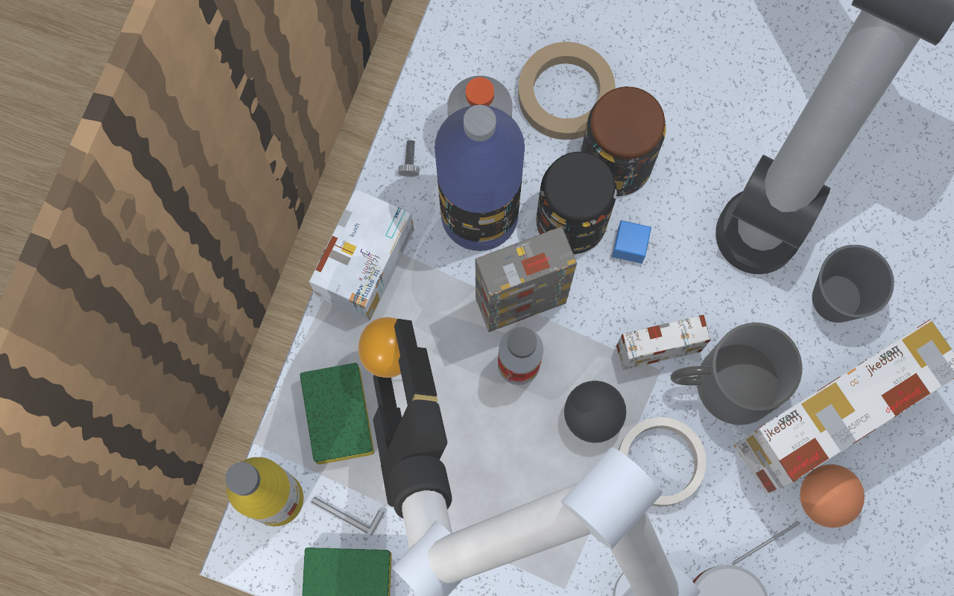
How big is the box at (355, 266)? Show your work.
Physical size ≈ 12.4 cm
Edge pixels: (337, 305), (387, 203)
Size in the image = √((387 - 337)² + (305 - 203)²) = 114 px
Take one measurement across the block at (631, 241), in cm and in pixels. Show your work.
Physical size ≈ 4.1 cm
Edge pixels: (627, 260), (635, 224)
Size in the image = √((635 - 627)² + (260 - 224)²) = 37 px
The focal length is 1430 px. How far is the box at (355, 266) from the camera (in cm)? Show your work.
Depth = focal length × physical size / size in the image = 1430 × 12.4 / 114 = 155.5 cm
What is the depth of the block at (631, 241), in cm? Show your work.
Depth = focal length × physical size / size in the image = 1430 × 4.1 / 37 = 158.5 cm
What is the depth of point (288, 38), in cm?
197.4
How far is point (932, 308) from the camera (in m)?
1.598
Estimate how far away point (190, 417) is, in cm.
218.0
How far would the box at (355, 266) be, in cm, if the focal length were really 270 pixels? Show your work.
Depth = focal length × physical size / size in the image = 270 × 12.4 / 114 = 29.4 cm
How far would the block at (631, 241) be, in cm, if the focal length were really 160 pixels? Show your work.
Depth = focal length × physical size / size in the image = 160 × 4.1 / 37 = 17.7 cm
